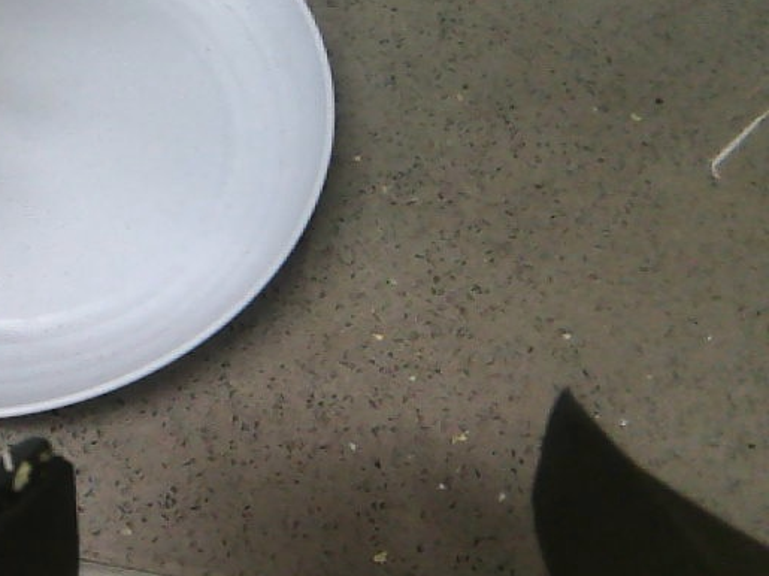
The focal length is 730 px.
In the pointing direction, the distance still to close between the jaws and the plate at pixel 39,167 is 17 centimetres.
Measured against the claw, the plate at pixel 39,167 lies left.
